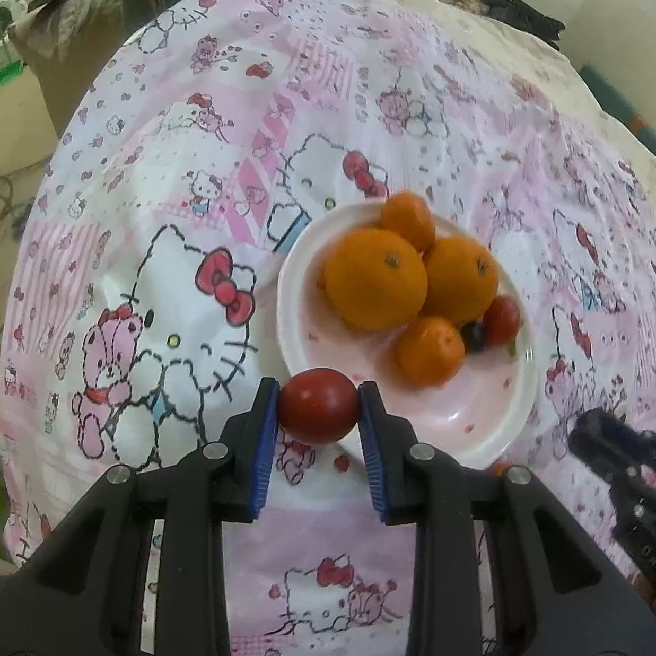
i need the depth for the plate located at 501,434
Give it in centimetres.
17.9 centimetres
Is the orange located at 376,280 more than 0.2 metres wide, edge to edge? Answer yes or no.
No
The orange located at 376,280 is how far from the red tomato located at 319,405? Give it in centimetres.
8.6 centimetres
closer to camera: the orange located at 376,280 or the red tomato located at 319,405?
The red tomato
